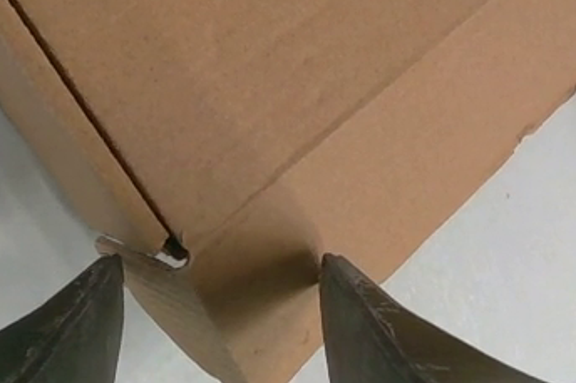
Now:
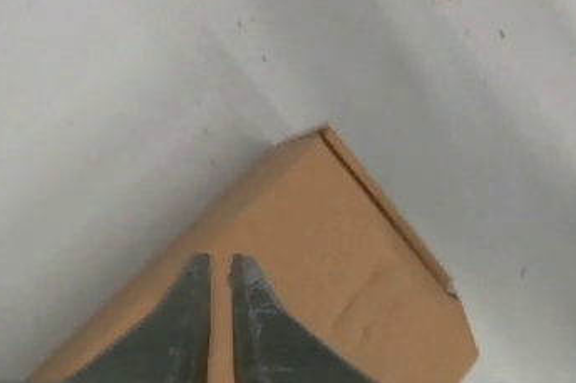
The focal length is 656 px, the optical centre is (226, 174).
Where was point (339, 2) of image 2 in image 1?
out of view
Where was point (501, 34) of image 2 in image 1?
out of view
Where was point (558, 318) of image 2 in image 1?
out of view
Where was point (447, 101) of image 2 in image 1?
out of view
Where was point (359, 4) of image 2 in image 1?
out of view
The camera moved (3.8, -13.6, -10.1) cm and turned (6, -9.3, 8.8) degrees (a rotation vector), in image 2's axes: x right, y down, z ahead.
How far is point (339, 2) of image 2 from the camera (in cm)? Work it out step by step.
In image 1: out of view, so can't triangulate
Estimated depth ≈ 33.6 cm
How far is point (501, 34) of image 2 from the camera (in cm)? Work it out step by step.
In image 1: out of view, so can't triangulate
Estimated depth ≈ 37.1 cm
